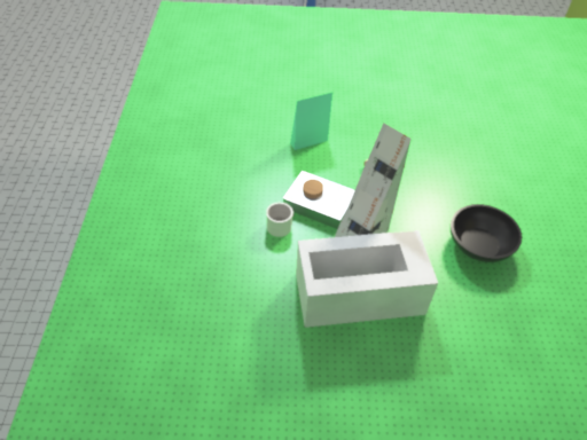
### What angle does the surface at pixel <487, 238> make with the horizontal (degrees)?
about 1 deg

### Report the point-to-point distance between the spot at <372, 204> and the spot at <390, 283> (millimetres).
about 112 millimeters

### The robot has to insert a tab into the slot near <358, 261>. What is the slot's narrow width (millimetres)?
about 39 millimeters

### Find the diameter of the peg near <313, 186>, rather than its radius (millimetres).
about 29 millimeters

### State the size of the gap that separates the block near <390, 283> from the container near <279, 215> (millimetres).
about 61 millimeters

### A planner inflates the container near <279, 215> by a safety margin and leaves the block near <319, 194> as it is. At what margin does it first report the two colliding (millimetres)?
about 16 millimeters

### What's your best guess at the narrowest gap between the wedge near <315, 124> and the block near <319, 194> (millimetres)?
about 67 millimeters

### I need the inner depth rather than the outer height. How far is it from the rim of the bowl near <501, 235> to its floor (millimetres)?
about 26 millimeters

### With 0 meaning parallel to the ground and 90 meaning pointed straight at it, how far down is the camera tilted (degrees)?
about 49 deg

